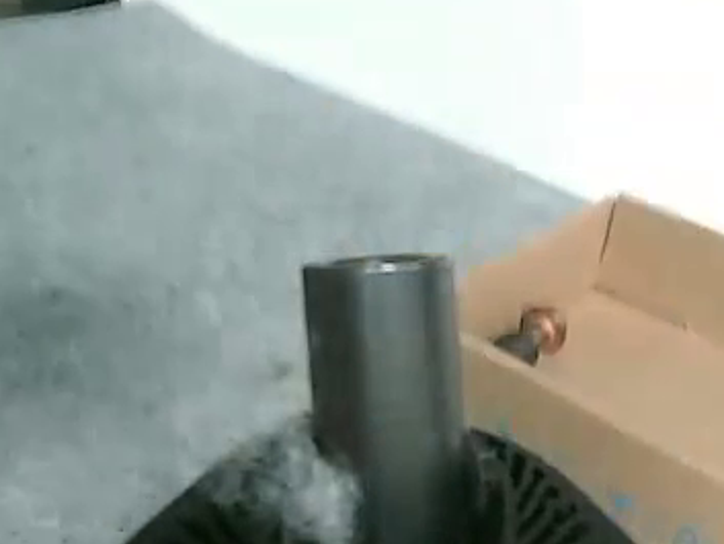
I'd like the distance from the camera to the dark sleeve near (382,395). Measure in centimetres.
11.2 cm

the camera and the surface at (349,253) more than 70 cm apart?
No

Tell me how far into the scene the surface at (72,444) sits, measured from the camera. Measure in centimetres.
31.7 cm

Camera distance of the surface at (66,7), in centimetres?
75.5 cm

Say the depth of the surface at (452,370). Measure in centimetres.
11.7 cm

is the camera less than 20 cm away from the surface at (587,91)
No

